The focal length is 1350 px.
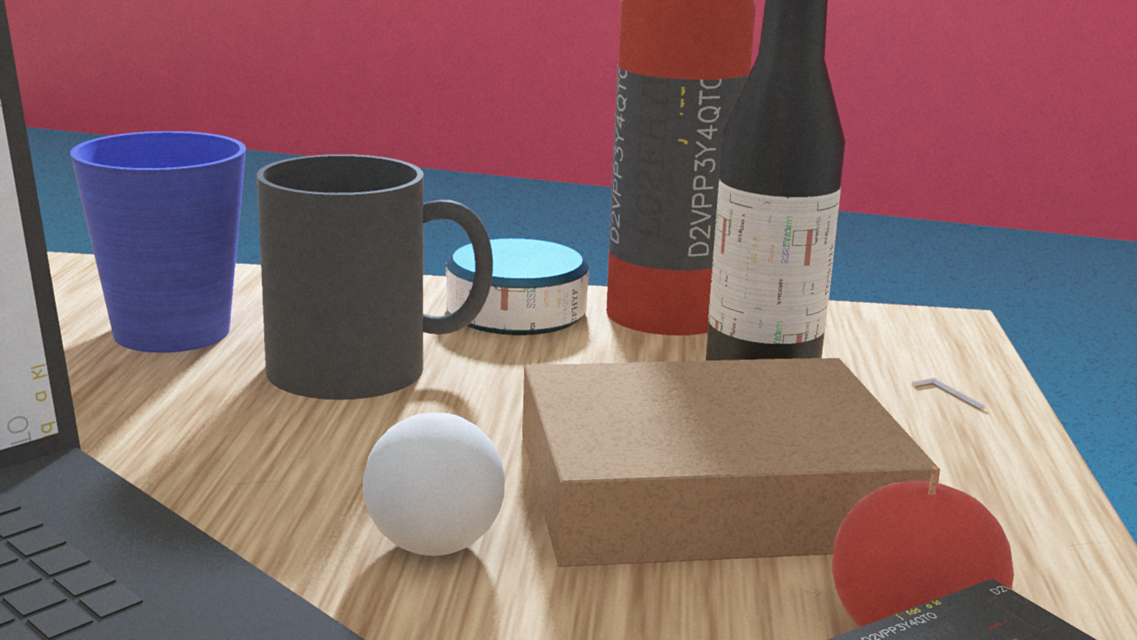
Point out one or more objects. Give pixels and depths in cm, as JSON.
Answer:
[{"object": "hex key", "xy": [949, 391], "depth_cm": 72.1}, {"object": "box", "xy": [706, 457], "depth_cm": 55.0}]

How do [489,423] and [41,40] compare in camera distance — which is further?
[41,40]

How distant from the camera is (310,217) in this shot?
0.653 meters

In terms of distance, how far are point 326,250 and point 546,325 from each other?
0.165 m

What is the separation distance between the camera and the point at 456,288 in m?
0.786

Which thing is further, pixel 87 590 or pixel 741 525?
pixel 741 525

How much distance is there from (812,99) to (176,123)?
157.75 inches

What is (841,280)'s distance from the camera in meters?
3.272

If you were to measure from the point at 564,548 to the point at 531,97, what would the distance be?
3564 mm

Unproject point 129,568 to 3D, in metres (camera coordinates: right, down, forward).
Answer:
(-0.164, 0.093, 0.503)

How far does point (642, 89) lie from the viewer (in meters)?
0.750

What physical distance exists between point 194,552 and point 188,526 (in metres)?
0.021

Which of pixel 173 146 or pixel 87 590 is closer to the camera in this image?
pixel 87 590

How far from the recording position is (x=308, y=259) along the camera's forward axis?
66.1 centimetres

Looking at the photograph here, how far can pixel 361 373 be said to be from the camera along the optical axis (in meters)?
0.683

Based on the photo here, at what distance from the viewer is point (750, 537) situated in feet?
1.794

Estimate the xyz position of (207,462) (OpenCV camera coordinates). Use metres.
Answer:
(-0.164, 0.065, 0.614)

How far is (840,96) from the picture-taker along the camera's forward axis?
12.396 feet
